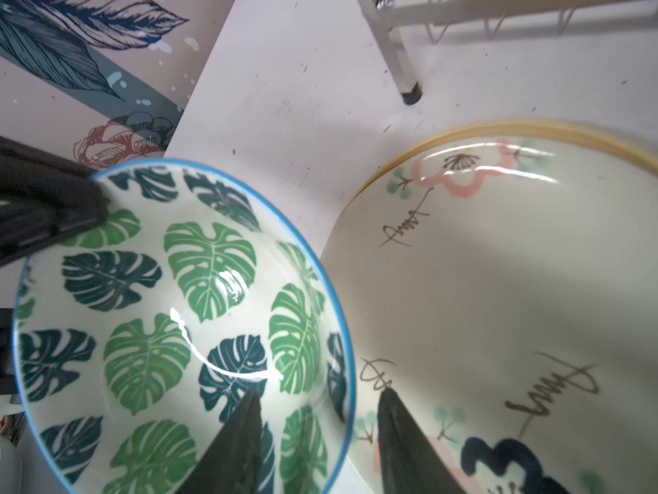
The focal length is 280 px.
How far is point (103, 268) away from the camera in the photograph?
0.106 metres

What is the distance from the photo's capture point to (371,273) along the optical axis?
7.83 inches

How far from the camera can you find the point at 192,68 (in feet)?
1.794

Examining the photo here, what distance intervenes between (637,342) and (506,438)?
0.068 meters

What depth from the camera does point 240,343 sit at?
0.130 meters

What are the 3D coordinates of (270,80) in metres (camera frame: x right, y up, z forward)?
(-0.081, 0.215, 0.376)

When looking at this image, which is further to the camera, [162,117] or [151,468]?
[162,117]

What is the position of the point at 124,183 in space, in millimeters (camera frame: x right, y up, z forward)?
(-67, 19, 88)

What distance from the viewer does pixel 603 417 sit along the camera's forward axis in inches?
4.75

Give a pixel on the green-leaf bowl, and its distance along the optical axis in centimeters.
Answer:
[182,320], 12.9 centimeters

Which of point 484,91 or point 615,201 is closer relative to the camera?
point 615,201

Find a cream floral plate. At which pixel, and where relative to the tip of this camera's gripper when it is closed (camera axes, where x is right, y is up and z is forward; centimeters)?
[525, 278], offset (10.8, 3.4, 5.6)

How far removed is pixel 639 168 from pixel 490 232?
0.063 m

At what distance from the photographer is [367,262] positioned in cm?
20.1

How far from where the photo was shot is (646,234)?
0.403 ft

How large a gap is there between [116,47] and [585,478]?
710 mm

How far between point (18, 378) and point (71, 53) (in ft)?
1.825

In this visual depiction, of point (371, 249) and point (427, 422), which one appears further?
point (371, 249)

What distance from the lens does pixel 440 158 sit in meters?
0.179
